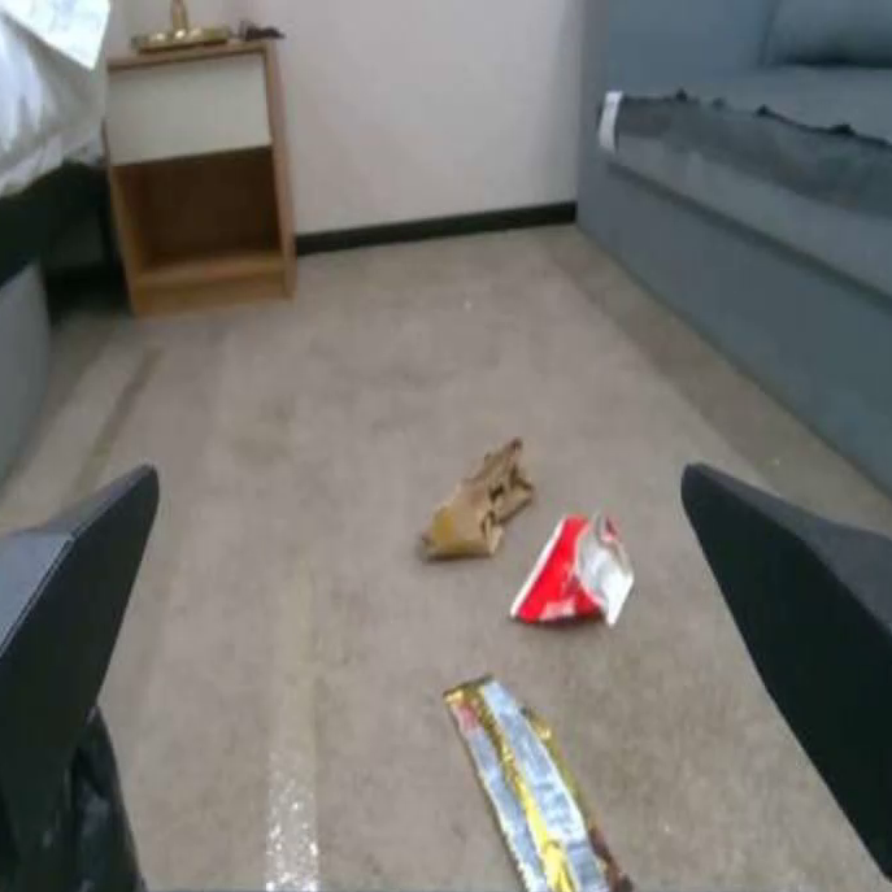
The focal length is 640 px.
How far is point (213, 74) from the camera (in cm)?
138.9
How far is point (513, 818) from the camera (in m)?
0.507
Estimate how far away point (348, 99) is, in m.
1.734
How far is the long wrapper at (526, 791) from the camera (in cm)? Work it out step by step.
Real size ≈ 6.7 cm
Opposite edges: (491, 807), (566, 774)
Size in the image = √((566 − 491)² + (807 − 774)²) = 82 px
Distance from the camera = focal length × real size / size in the image = 640 × 6.7 / 82 = 52.3 cm
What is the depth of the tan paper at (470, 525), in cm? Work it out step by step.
Real size ≈ 16.1 cm
Opposite edges: (440, 560), (522, 466)
Size in the image = √((522 − 440)² + (560 − 466)²) = 125 px
Distance from the camera = focal length × real size / size in the image = 640 × 16.1 / 125 = 82.4 cm
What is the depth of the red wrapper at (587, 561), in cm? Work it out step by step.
Real size ≈ 12.1 cm
Opposite edges: (560, 622), (607, 518)
Size in the image = √((607 − 560)² + (622 − 518)²) = 114 px
Distance from the camera = focal length × real size / size in the image = 640 × 12.1 / 114 = 67.9 cm
